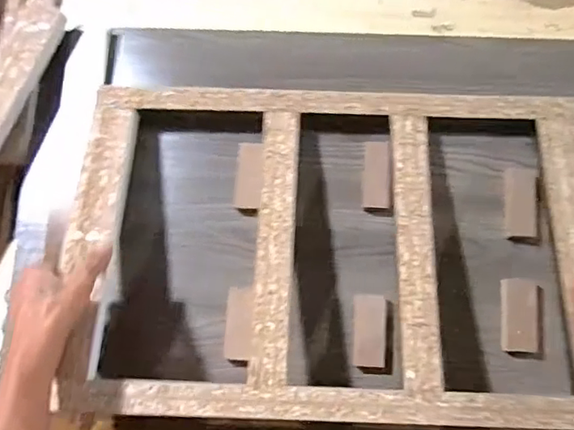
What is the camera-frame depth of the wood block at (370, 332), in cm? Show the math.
Opposite edges: (371, 294), (369, 369)
Real size across the view ≈ 8.6 cm
Size in pixels = √((371 - 369)² + (369 - 294)²) = 75 px
Focal length ≈ 560 px
Distance from the camera = focal length × real size / size in pixels = 560 × 8.6 / 75 = 64.2 cm
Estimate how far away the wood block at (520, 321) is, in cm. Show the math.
Opposite edges: (518, 278), (519, 354)
Real size across the view ≈ 8.6 cm
Size in pixels = √((519 - 518)² + (354 - 278)²) = 76 px
Distance from the camera = focal length × real size / size in pixels = 560 × 8.6 / 76 = 63.4 cm
